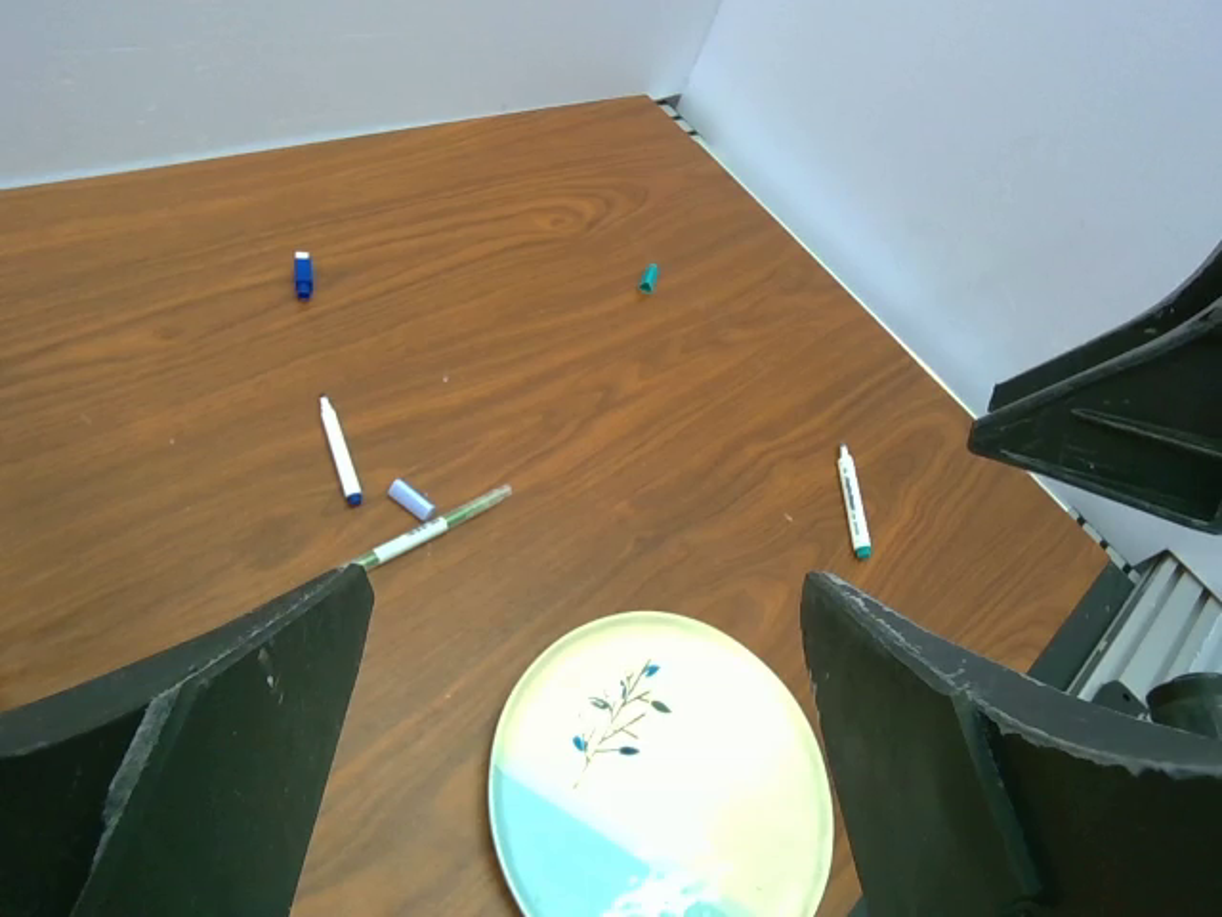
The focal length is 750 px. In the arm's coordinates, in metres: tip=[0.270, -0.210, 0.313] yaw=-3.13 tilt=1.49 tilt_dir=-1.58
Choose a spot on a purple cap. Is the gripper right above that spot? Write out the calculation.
Purple cap: pixel (401, 491)
Spot straight below the gripper: (424, 847)
Error right in the image ≈ -0.046 m
Error up in the image ≈ 0.201 m
Image right, in the arm's axes = (cos(yaw), sin(yaw)) = (cos(-3.13), sin(-3.13)) = (-1.000, -0.012)
Image up, in the arm's axes = (-sin(yaw), cos(yaw)) = (0.012, -1.000)
Move = error right × image right + error up × image up = -0.046 × (-1.000, -0.012) + 0.201 × (0.012, -1.000) = (0.048, -0.200) m
Target = tip + move = (0.270, -0.210) + (0.048, -0.200) = (0.318, -0.410) m
Length of the move = √(0.048² + (-0.200)²) = 0.206 m
Lined up (within 0.02 m)? 0.206 ≥ 0.02, so no
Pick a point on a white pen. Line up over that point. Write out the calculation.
White pen: pixel (350, 486)
Spot straight below the gripper: (424, 847)
Error right in the image ≈ -0.078 m
Error up in the image ≈ 0.199 m
Image right, in the arm's axes = (cos(yaw), sin(yaw)) = (cos(-3.13), sin(-3.13)) = (-1.000, -0.012)
Image up, in the arm's axes = (-sin(yaw), cos(yaw)) = (0.012, -1.000)
Move = error right × image right + error up × image up = -0.078 × (-1.000, -0.012) + 0.199 × (0.012, -1.000) = (0.080, -0.198) m
Target = tip + move = (0.270, -0.210) + (0.080, -0.198) = (0.350, -0.408) m
Length of the move = √(0.080² + (-0.198)²) = 0.214 m
Already lined up (within 0.02 m)? 0.214 ≥ 0.02, so no
